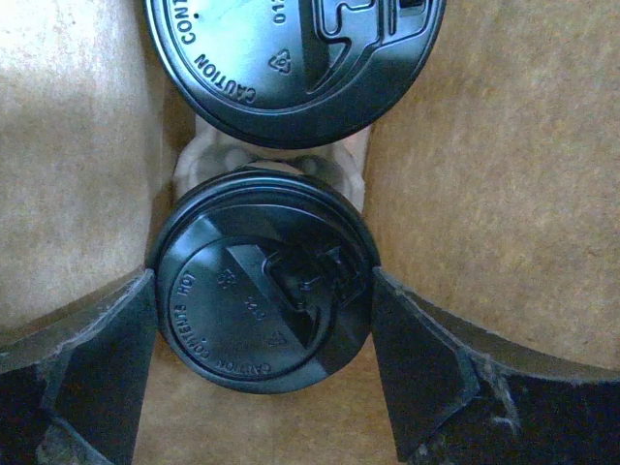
What distance is the point at <341, 70> from the camera at? [centimeters] Return JSON.
Answer:
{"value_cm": 13.0}
The point at <132, 346> or the point at <280, 274>, which one's closer? Return JSON.
Answer:
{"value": "point at <132, 346>"}
What's the distance from my viewpoint to the point at <388, 28>? [centimeters] Return JSON.
Answer:
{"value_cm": 12.7}
Give me the depth of the point at <237, 131>. [centimeters] Return JSON.
Answer:
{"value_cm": 13.4}
How far is the point at <169, 46> from where the picture was taken? [centimeters] Return JSON.
Answer:
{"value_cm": 12.2}
What is the distance between the camera and the point at <323, 103>? [centimeters] Return JSON.
Answer:
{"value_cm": 13.3}
